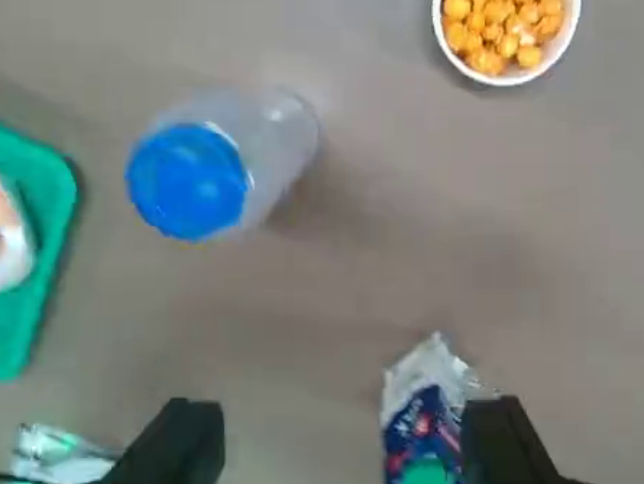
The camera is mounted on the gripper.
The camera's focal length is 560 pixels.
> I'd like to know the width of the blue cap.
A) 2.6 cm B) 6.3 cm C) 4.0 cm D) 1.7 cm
B)
